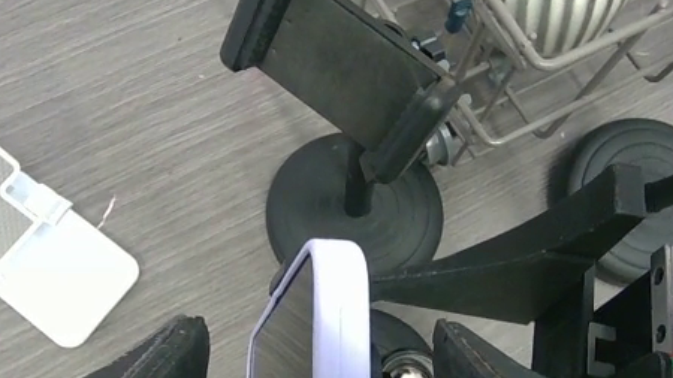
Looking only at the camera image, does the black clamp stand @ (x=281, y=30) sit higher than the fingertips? Yes.
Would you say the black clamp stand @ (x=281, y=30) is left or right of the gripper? That's left.
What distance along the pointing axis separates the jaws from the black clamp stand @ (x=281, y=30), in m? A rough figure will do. 0.10 m forward.
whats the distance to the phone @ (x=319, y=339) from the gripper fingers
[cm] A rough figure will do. I estimate 3 cm.
